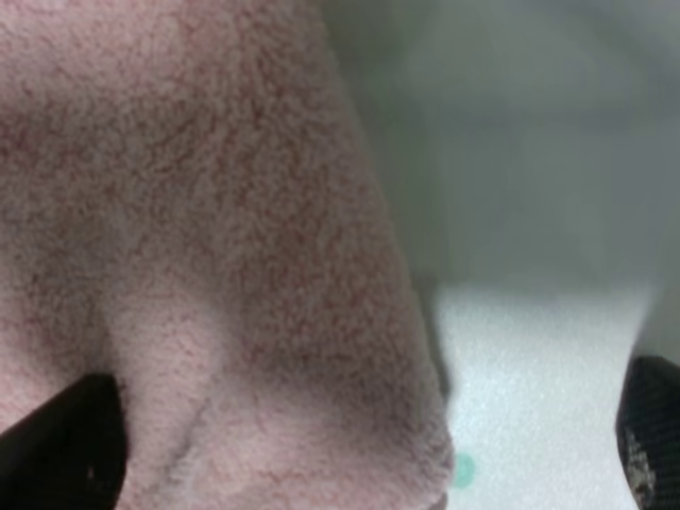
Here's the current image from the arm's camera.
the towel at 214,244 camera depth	4 inches
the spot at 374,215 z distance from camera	4 inches
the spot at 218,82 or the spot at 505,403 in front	the spot at 218,82
